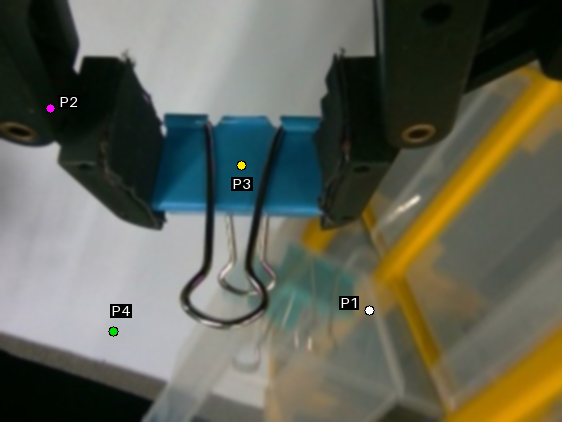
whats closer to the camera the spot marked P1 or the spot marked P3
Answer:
the spot marked P3
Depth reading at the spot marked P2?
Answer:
approx. 2.5 in
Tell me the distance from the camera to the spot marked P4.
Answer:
approx. 15.6 in
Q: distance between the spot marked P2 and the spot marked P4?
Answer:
approx. 15.3 in
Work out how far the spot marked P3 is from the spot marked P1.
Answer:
approx. 5.1 in
